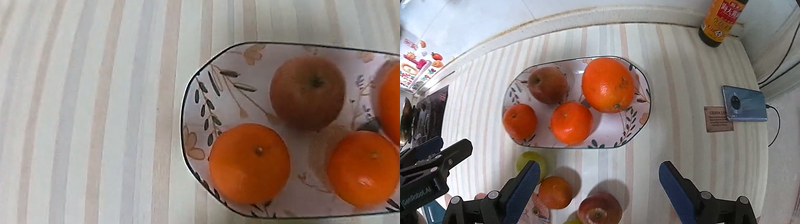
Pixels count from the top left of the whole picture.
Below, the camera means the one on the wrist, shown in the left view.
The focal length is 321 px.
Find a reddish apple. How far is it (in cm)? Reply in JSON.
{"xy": [307, 92], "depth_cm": 23.2}
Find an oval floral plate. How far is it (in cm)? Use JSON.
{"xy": [208, 103], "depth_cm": 28.1}
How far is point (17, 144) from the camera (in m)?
0.289
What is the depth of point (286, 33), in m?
0.317
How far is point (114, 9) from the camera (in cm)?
32.5
